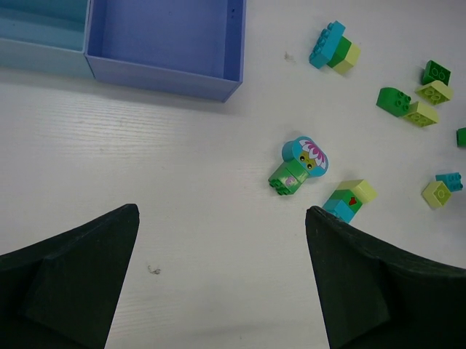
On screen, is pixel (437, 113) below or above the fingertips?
In the frame, pixel (437, 113) is above the fingertips.
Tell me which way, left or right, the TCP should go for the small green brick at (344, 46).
Right, that's it.
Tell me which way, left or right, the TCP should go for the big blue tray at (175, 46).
Left, that's it.
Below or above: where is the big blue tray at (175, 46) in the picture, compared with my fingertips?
In the picture, the big blue tray at (175, 46) is above the fingertips.
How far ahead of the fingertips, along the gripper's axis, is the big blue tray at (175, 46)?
It's 29.3 centimeters.
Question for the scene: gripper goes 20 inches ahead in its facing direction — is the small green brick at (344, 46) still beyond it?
No
